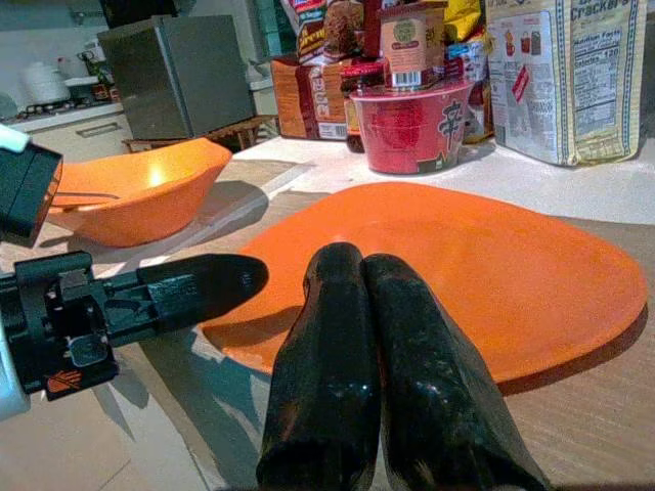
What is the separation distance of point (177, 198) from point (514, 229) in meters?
0.248

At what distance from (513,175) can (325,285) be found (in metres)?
0.372

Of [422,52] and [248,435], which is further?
[422,52]

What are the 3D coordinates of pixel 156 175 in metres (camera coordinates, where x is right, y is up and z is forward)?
(-0.183, 0.069, 0.438)

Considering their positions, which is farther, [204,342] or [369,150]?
[369,150]

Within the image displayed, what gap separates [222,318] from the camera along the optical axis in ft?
0.724

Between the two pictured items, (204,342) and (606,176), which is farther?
(606,176)

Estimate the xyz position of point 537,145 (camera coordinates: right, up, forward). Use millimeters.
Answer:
(210, 95, 411)

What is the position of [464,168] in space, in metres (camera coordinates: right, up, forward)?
(0.143, 0.076, 0.432)

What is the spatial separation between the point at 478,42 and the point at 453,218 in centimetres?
28.5

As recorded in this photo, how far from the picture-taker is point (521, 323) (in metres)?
0.191

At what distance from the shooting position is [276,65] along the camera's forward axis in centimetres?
63.7

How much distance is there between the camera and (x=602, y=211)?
298 millimetres

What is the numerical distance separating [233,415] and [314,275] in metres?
0.178

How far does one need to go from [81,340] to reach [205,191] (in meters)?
0.224

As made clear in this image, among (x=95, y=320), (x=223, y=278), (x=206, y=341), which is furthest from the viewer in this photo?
(x=206, y=341)

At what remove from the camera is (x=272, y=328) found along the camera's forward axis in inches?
8.35

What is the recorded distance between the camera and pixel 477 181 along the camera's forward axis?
39.3 cm

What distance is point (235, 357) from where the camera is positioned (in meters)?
0.188

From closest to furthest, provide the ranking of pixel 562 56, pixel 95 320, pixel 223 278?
pixel 95 320, pixel 223 278, pixel 562 56

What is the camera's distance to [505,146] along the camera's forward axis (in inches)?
18.77

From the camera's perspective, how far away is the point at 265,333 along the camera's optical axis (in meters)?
0.208

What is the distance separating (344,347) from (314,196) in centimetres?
35.5
